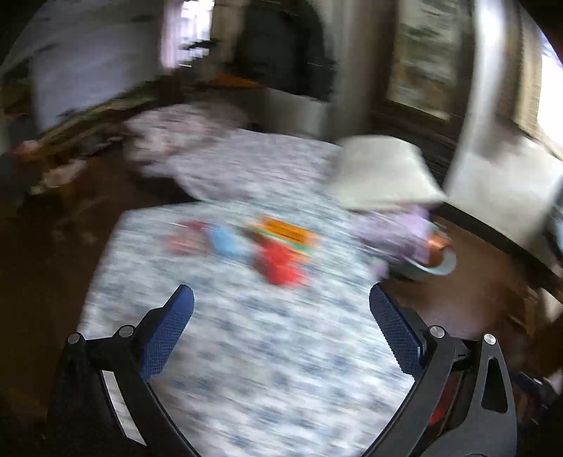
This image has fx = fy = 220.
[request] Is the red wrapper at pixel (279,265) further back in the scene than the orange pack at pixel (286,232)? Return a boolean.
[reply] false
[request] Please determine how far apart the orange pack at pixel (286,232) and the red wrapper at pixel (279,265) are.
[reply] Around 7.9 cm.
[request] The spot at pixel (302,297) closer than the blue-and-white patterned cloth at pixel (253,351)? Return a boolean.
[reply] false
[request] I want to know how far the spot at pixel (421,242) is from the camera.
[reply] Roughly 46.7 cm.
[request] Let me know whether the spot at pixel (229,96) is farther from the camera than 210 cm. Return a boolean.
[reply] false
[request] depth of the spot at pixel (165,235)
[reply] The camera is 36.9 cm from the spot at pixel (165,235).
